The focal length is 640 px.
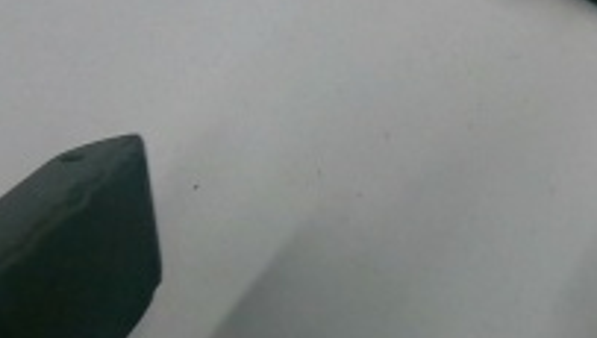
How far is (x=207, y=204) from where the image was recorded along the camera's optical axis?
124 mm

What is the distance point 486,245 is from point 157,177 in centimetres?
6.4

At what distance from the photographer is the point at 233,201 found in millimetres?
123

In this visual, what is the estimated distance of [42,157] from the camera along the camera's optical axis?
0.446ft

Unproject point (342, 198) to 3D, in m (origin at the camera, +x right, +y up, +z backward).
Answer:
(0.009, -0.006, -0.119)

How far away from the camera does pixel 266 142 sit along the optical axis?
0.419ft

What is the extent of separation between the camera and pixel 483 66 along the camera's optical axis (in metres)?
0.126

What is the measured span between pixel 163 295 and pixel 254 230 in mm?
20

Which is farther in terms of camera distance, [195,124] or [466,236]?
[195,124]

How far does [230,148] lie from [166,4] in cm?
4.3

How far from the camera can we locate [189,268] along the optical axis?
0.118 metres

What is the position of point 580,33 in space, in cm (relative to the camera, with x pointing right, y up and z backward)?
(5.8, 2.8, -12.6)

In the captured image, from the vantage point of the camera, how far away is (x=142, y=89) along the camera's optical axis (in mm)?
139

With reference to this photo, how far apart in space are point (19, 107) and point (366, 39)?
7.4 cm

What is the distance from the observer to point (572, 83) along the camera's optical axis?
121 mm

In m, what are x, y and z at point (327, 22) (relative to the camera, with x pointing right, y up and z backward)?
(0.007, 0.032, -0.139)

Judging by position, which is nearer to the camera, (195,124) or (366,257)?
(366,257)

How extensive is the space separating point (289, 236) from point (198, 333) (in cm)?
2.3

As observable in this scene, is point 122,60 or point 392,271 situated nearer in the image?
point 392,271

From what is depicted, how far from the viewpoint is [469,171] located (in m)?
0.116
